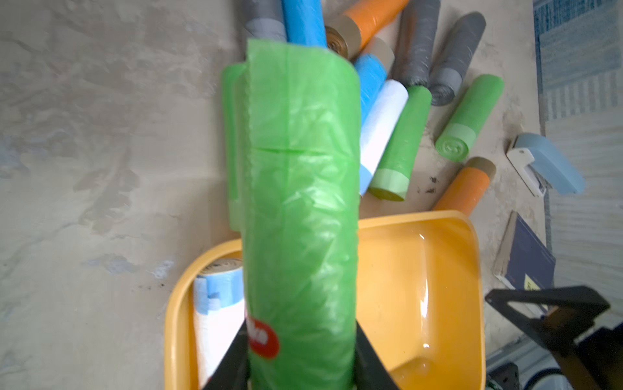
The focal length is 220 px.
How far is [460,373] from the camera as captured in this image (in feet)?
0.960

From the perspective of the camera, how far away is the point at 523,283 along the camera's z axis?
41.2cm

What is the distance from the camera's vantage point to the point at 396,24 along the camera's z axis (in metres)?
0.326

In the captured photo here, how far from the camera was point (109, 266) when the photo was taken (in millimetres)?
198

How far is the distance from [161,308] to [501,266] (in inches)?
21.23

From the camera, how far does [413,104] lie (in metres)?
0.290

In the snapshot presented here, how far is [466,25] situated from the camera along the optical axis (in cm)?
34.2

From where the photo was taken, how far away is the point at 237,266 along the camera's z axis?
0.671 ft

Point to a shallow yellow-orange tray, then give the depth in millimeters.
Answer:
[421,270], 335 millimeters

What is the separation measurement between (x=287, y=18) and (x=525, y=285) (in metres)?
0.590

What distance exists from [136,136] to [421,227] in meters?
0.363

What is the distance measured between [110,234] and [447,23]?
545 mm

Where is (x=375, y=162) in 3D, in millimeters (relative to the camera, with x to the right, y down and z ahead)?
(87, -29, 256)

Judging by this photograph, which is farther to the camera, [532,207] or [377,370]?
[532,207]

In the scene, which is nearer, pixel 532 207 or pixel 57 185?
pixel 57 185

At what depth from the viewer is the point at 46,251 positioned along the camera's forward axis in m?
0.183

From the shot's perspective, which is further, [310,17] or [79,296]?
[310,17]

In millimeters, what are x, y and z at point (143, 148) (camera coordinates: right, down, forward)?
(-150, -36, 209)
